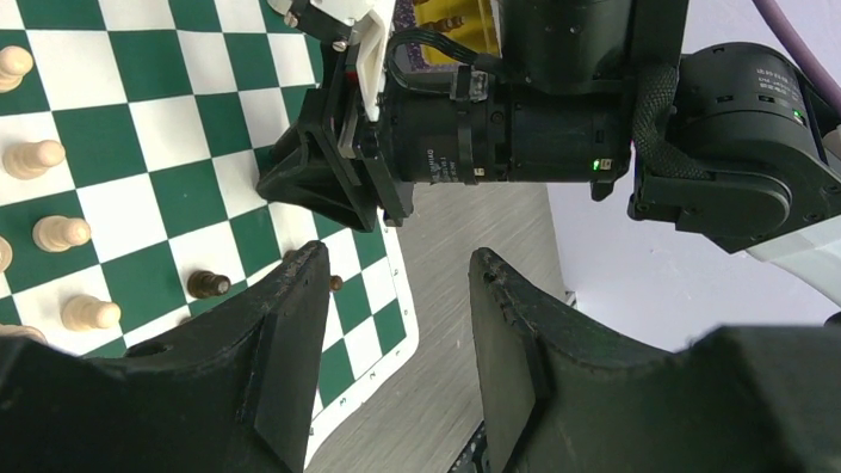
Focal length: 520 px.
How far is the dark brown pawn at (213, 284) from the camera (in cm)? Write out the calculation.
Physical span ≈ 2.4 cm
Edge pixels: (186, 284), (230, 284)
Span in pixels = 230 - 186 = 44 px
Depth = focal length × physical span / span in pixels = 520 × 2.4 / 44 = 28.4 cm
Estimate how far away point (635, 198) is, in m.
0.221
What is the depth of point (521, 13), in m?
0.192
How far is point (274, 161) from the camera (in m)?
0.332
